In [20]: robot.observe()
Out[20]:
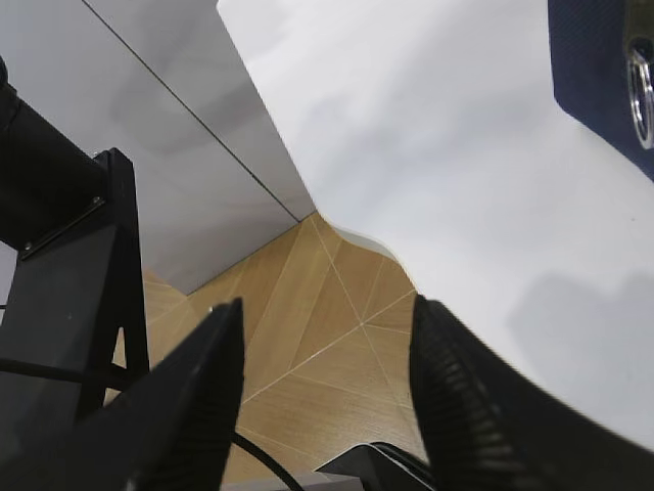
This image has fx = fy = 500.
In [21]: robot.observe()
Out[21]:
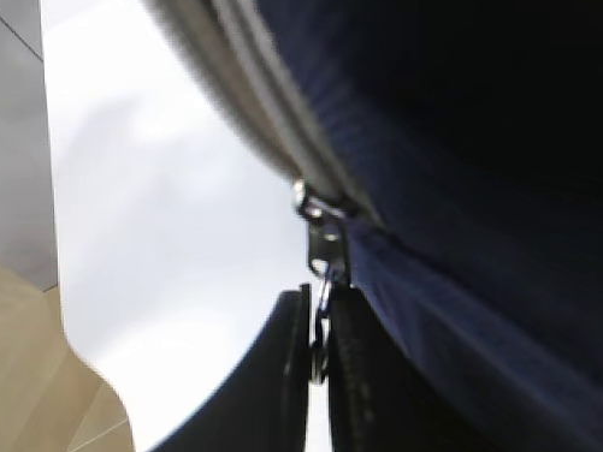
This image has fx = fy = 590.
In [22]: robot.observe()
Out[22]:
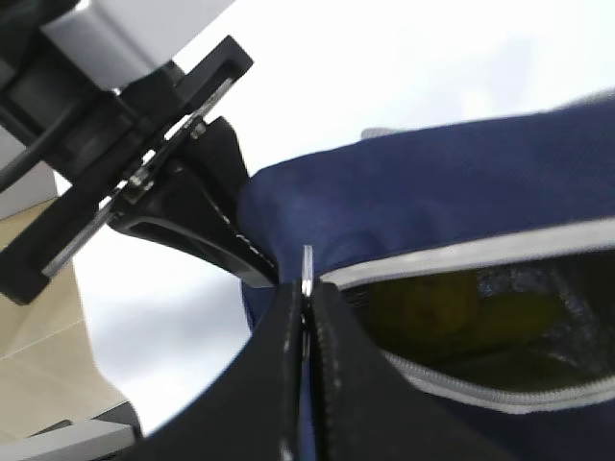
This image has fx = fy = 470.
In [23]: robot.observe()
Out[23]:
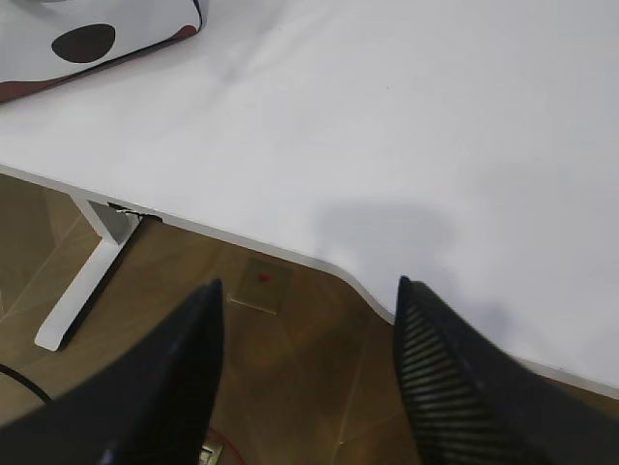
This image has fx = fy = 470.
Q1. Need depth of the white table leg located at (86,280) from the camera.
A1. ~1.2 meters

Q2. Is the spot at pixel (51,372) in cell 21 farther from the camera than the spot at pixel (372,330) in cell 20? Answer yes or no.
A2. yes

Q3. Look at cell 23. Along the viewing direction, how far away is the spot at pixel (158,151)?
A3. ~0.4 meters

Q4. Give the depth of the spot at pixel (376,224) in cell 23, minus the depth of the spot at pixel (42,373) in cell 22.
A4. -0.9 meters

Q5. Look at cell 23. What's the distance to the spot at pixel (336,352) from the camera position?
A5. ~1.2 meters

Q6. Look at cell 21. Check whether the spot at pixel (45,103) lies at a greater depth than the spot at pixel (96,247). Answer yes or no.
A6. yes

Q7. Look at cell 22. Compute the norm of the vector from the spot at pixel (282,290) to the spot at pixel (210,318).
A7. ~0.3 meters

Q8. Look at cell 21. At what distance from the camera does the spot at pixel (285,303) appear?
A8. ~0.1 meters

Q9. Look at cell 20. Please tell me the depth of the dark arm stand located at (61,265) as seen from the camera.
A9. ~0.4 meters

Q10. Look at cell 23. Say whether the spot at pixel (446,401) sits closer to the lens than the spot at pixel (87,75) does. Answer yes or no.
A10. yes

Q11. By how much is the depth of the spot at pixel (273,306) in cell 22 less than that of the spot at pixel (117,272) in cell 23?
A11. 1.2 meters

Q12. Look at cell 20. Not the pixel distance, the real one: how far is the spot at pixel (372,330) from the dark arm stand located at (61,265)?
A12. ~0.9 meters

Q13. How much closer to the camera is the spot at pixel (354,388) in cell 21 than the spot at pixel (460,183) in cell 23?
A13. 0.3 meters

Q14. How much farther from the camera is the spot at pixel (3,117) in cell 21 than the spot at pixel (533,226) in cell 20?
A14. 0.9 meters

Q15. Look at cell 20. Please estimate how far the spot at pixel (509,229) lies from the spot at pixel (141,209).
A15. ~1.3 meters

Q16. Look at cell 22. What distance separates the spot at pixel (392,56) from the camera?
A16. ~0.5 meters

